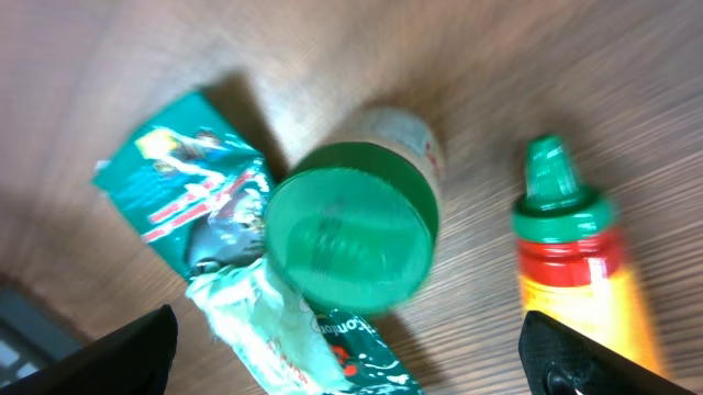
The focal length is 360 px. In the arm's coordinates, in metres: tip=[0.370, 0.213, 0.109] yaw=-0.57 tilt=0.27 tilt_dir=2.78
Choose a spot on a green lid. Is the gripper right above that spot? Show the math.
Green lid: pixel (562, 212)
Spot straight below the gripper: (377, 242)
Gap right in the picture ≈ 0.072 m
Gap up in the picture ≈ 0.000 m
Picture right, in the arm's axes = (cos(yaw), sin(yaw)) = (cos(-0.57), sin(-0.57)) = (0.842, -0.540)
Picture up, in the arm's axes = (-sin(yaw), cos(yaw)) = (0.540, 0.842)
Move = gap right × picture right + gap up × picture up = 0.072 × (0.842, -0.540) + 0.000 × (0.540, 0.842) = (0.061, -0.039) m
Goal = tip + move = (0.370, 0.213) + (0.061, -0.039) = (0.431, 0.174) m
Distance to move = √(0.061² + (-0.039)²) = 0.072 m
Lined up (within 0.02 m)? 0.072 ≥ 0.02, so no
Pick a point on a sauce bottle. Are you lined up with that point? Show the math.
Sauce bottle: pixel (579, 285)
Spot straight below the gripper: (377, 242)
Gap right in the picture ≈ 0.083 m
Gap up in the picture ≈ -0.030 m
Picture right, in the arm's axes = (cos(yaw), sin(yaw)) = (cos(-0.57), sin(-0.57)) = (0.842, -0.540)
Picture up, in the arm's axes = (-sin(yaw), cos(yaw)) = (0.540, 0.842)
Move = gap right × picture right + gap up × picture up = 0.083 × (0.842, -0.540) + (-0.030) × (0.540, 0.842) = (0.054, -0.070) m
Goal = tip + move = (0.370, 0.213) + (0.054, -0.070) = (0.424, 0.143) m
Distance to move = √(0.054² + (-0.070)²) = 0.088 m
Lined up (within 0.02 m)? 0.088 ≥ 0.02, so no
